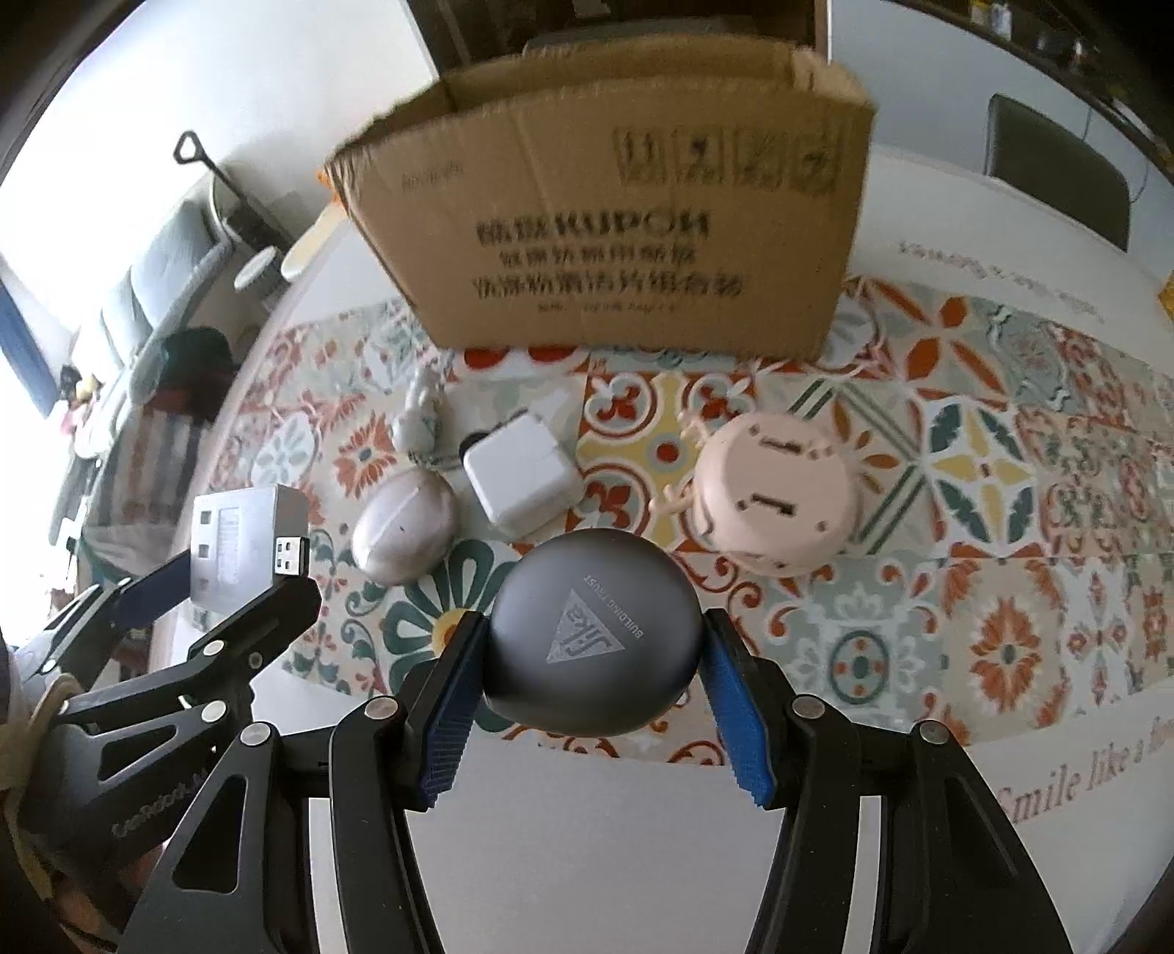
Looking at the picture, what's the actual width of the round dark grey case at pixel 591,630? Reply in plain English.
To fit around the round dark grey case at pixel 591,630, the fingers should spread 50 millimeters.
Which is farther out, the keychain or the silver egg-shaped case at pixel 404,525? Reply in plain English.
Of the keychain and the silver egg-shaped case at pixel 404,525, the more remote from the camera is the keychain.
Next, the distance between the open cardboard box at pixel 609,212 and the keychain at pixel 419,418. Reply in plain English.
The Euclidean distance from the open cardboard box to the keychain measures 142 millimeters.
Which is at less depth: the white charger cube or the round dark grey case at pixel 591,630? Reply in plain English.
Depth-wise, of the white charger cube and the round dark grey case at pixel 591,630, the nearer is the round dark grey case.
